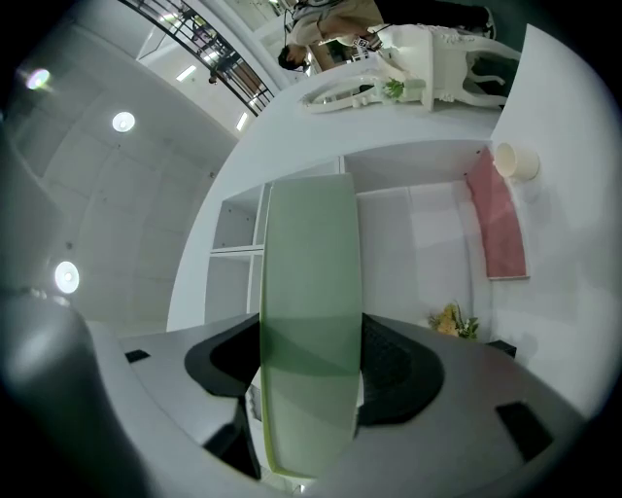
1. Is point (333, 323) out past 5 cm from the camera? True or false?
true
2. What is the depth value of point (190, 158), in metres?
Somewhere near 3.374 m.
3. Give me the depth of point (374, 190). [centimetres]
I'd estimate 59.1 cm.
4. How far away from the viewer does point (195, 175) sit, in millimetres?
Point (195, 175) sits about 3750 mm away.
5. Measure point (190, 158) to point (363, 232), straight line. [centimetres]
Best guess: 547.1 cm.
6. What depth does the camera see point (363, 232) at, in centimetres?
Approximately 58.7 cm.
